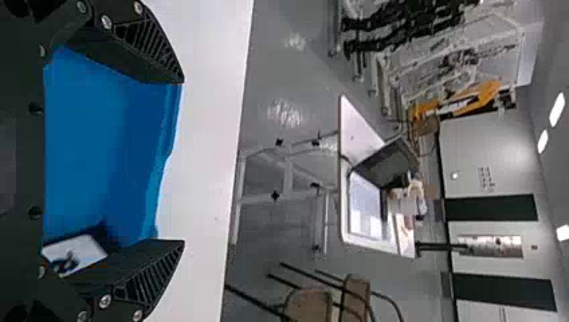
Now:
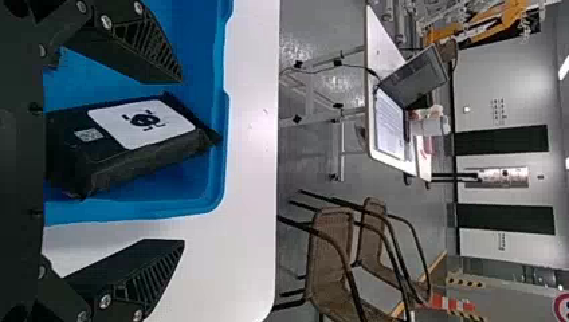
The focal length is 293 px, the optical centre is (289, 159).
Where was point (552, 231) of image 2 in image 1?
[553, 307]
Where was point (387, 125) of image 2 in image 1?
[361, 207]
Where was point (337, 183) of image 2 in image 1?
[319, 255]
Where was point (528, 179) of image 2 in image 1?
[521, 249]
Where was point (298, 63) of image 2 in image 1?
[279, 142]
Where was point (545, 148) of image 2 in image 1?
[535, 217]
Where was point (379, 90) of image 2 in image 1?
[352, 174]
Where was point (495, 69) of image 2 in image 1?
[479, 139]
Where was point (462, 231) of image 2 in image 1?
[459, 303]
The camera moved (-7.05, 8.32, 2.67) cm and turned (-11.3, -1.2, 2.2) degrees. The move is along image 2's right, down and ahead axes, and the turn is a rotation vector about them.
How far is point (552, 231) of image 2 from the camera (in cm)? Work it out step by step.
Match in image 1: (553, 307)
Lens distortion: small
Corrected for the turn = (553, 307) rotated by (11.3, 1.2, -2.2) degrees = (549, 233)
Parallax in x = 549 - 552 = -3 px, too small to triangulate
Depth by eye ≈ 745.3 cm
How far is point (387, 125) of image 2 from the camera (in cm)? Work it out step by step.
Match in image 1: (361, 207)
Lens distortion: small
Corrected for the turn = (361, 207) rotated by (11.3, 1.2, -2.2) degrees = (367, 146)
Parallax in y = 146 - 125 = 21 px
Pixels from centre = 146 - 159 = -13 px
Depth = (focal length · move down - pixels from centre · move ahead) / parallax = (293 · 8.32 - (-13) · 2.67) / 21 = (2437.76 - (-34.71)) / 21 = 2472.47 / 21 = 117.7 cm
